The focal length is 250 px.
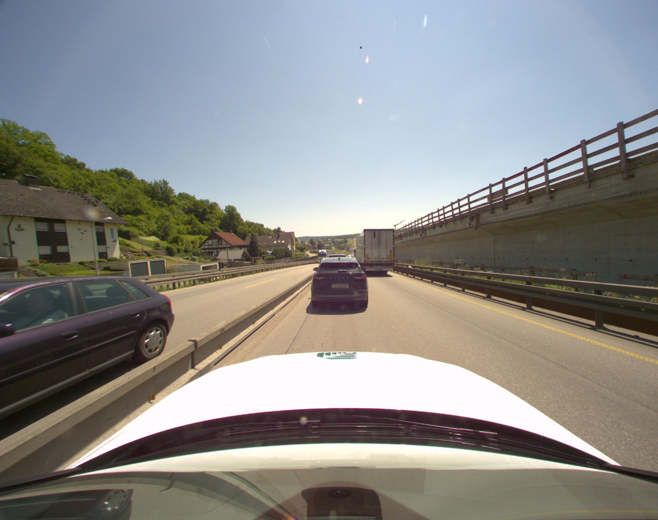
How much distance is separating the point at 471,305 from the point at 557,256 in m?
7.14

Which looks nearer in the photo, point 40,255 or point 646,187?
point 646,187

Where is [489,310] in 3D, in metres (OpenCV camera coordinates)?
(4.47, 1.47, 7.04)

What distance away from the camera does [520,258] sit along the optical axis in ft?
45.0

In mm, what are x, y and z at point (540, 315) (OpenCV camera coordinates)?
(5405, 1459, 6432)

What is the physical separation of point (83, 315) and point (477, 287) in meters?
13.3

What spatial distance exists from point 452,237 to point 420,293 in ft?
41.7

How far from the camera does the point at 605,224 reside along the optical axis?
366 inches

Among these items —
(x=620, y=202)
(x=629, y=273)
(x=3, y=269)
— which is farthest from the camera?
(x=3, y=269)

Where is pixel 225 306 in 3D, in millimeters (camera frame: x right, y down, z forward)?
(-3747, 1634, 8563)

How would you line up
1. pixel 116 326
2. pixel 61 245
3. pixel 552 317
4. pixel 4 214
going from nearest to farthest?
pixel 116 326 → pixel 552 317 → pixel 4 214 → pixel 61 245

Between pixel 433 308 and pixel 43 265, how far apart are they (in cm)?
4161

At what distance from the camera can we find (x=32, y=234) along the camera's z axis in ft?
93.5

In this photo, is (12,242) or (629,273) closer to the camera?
(629,273)

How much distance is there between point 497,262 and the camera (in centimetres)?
1574

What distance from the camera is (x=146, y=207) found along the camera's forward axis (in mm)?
71203

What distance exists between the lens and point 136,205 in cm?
6625

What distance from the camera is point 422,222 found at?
86.0 feet

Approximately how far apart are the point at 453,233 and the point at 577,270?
32.0 feet

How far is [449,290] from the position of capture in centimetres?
1127

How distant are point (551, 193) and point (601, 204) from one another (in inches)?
79.1

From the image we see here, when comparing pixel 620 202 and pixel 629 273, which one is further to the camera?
pixel 629 273

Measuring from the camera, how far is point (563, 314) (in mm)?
6434
